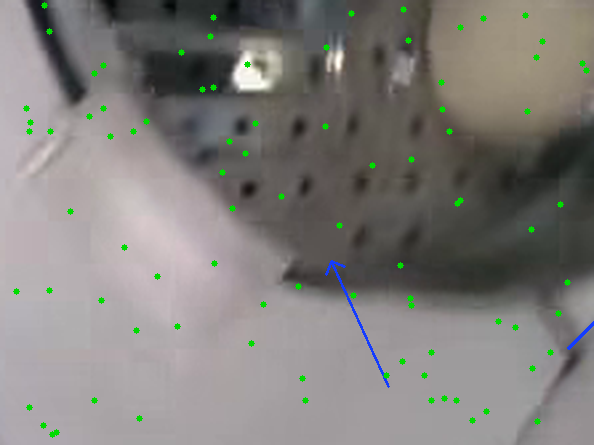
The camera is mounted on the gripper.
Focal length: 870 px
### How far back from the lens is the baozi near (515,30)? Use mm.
about 357 mm

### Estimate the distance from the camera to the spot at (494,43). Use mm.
about 361 mm

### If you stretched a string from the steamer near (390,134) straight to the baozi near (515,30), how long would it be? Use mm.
about 60 mm

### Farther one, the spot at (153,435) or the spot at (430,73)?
the spot at (153,435)

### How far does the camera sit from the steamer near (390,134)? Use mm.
about 370 mm

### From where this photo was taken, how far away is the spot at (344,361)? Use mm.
about 524 mm

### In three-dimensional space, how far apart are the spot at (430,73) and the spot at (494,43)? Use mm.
about 28 mm

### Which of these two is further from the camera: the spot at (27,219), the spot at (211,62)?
the spot at (27,219)

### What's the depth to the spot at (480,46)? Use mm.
about 364 mm

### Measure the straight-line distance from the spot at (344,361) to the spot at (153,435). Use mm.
about 125 mm

